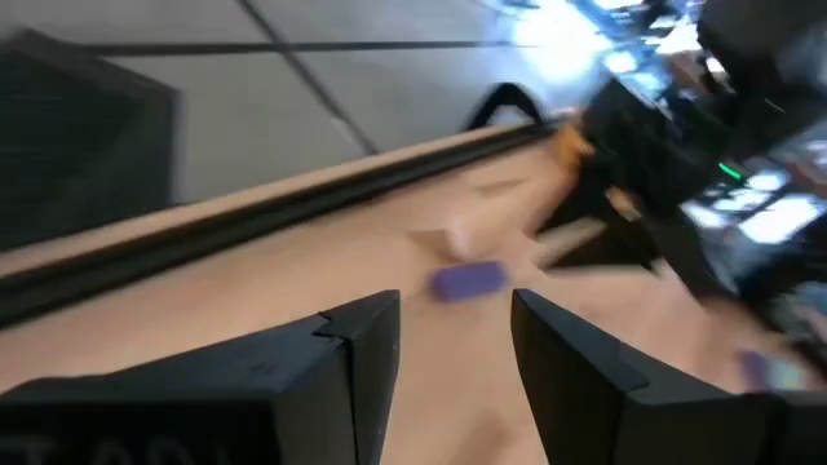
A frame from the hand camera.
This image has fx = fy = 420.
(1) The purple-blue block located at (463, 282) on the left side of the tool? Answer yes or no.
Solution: No
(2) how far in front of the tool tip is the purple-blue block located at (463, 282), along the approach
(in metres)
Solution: Still 0.228 metres.
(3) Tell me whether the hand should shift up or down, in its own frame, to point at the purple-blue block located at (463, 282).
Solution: It's down.
